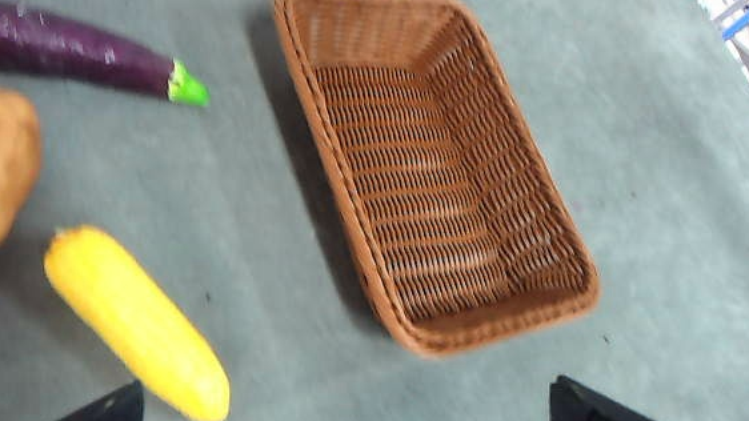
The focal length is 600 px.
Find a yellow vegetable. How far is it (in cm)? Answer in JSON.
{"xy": [96, 276], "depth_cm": 32.9}
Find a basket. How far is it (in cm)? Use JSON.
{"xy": [469, 255], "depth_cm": 49.4}
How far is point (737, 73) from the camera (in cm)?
84.9
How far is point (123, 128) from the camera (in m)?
0.417
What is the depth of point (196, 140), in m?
0.437
